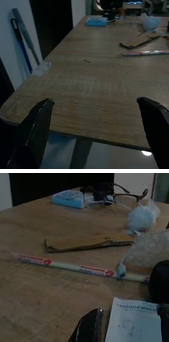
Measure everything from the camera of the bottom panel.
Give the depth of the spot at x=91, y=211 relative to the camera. 608mm.
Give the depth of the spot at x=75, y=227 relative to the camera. 518mm.
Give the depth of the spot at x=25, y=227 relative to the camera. 506mm.
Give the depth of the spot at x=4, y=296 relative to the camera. 304mm.
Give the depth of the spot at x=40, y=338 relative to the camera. 241mm.
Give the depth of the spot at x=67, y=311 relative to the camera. 278mm.
